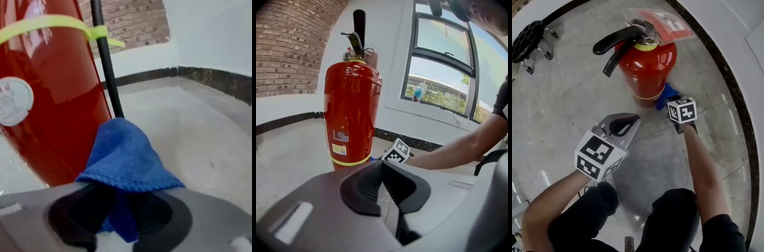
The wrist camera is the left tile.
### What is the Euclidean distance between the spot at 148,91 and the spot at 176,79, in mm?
363 millimeters

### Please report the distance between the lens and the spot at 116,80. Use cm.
104.1 centimeters

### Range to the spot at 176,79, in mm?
765 millimeters

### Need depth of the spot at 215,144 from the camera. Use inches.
6.4 inches

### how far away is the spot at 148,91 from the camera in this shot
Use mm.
599 millimeters

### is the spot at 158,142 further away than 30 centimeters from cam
no

